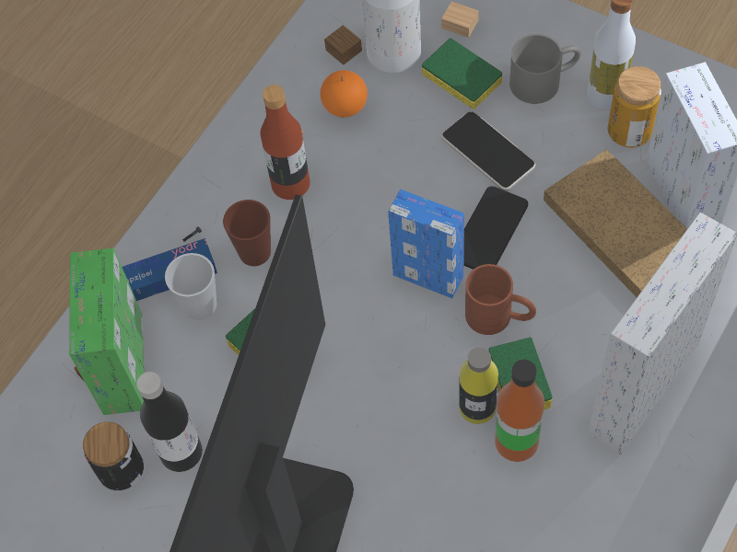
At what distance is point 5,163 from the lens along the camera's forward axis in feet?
9.978

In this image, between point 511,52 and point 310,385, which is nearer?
point 310,385

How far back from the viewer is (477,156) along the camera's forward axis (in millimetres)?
2112

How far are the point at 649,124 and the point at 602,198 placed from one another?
0.455ft

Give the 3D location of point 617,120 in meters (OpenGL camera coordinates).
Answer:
(0.374, 0.233, -2.068)

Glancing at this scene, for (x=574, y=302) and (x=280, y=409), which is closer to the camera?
(x=280, y=409)

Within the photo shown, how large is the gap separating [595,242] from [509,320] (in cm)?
17.2

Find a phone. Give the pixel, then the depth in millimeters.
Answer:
(488, 151), 2116 millimeters

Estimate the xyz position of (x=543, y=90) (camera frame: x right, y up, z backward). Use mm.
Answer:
(272, 288, -2136)

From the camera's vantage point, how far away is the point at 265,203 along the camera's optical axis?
2101 mm

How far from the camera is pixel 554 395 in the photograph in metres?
1.923

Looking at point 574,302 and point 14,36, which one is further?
point 14,36

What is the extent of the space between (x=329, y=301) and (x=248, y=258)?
135 mm

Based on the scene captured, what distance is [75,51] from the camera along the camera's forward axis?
3.183 m

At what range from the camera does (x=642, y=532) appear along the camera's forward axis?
1.821 meters

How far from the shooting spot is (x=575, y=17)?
224.3cm

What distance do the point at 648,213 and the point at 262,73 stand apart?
65.9cm

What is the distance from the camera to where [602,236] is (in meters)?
2.008
